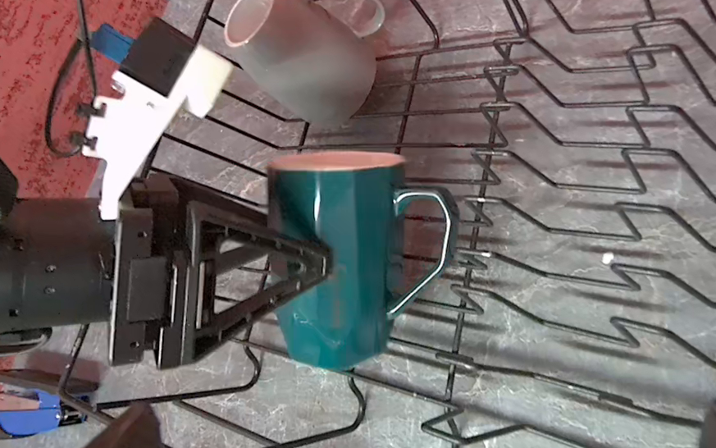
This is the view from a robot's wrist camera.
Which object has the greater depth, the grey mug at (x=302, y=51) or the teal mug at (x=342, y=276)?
the grey mug
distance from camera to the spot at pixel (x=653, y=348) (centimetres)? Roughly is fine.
30 cm
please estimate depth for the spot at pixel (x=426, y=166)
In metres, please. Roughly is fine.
0.42 m
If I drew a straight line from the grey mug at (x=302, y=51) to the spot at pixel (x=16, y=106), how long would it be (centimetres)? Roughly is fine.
51 cm
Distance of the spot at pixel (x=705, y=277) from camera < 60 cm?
yes
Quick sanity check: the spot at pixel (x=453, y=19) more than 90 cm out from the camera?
no
